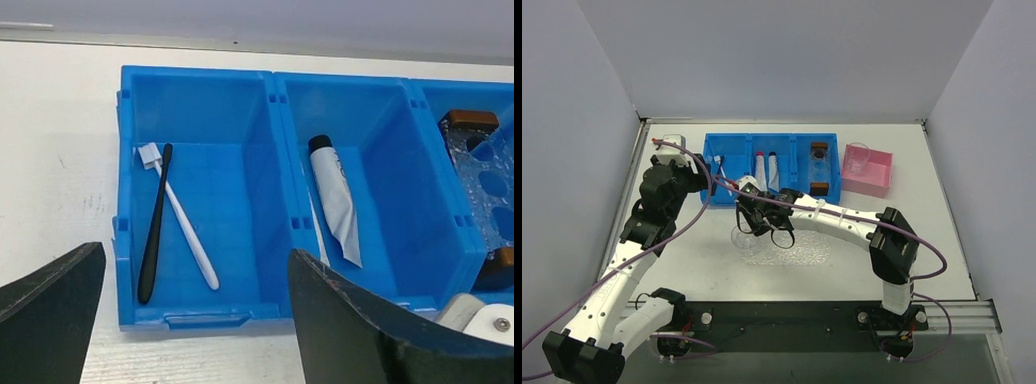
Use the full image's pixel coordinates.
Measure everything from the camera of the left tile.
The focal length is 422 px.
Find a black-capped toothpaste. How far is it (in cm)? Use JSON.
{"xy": [335, 201], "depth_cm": 45.6}
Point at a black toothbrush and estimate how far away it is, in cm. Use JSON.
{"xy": [155, 227], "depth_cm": 42.8}
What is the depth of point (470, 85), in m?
0.454
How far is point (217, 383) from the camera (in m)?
0.383
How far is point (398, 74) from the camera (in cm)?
61.6
